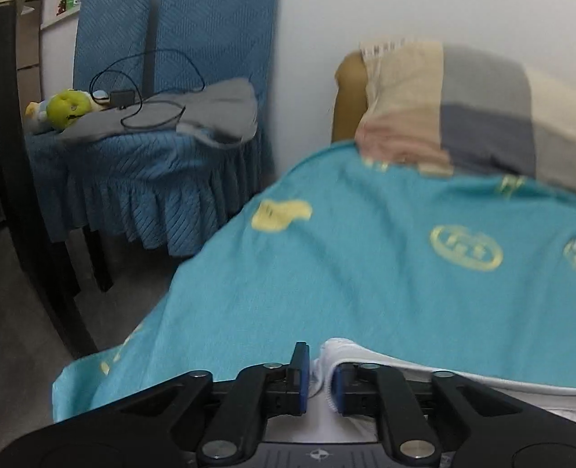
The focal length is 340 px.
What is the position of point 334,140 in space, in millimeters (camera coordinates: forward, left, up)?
(707, -97, 204)

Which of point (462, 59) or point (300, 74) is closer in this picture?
point (462, 59)

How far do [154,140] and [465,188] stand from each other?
1.599ft

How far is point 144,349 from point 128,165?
19.39 inches

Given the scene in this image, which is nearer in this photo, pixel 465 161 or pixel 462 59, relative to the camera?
pixel 465 161

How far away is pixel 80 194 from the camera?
0.64 metres

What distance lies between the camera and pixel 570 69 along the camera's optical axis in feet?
1.70

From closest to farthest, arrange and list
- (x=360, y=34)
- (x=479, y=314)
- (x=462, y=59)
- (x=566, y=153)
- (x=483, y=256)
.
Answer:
(x=479, y=314)
(x=483, y=256)
(x=566, y=153)
(x=462, y=59)
(x=360, y=34)

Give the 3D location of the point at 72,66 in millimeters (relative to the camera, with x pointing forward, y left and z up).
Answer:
(908, 772, 611)

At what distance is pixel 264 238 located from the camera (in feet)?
0.94

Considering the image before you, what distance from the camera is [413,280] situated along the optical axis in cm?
23.1

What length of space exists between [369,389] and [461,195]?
355 millimetres

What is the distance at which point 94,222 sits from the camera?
671 mm

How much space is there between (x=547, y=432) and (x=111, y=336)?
2.655ft

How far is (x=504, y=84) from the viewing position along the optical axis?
47.6cm

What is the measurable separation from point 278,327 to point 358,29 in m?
0.78

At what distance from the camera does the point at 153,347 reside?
17.3cm

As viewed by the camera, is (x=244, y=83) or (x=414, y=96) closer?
(x=414, y=96)

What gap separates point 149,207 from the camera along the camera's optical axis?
617 mm

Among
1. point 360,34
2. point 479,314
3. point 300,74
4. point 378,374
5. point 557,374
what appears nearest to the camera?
point 378,374

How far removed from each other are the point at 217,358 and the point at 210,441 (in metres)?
0.12

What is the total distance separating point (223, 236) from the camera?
0.30 metres

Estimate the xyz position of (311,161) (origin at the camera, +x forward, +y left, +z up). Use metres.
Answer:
(0.499, -0.035, 0.109)
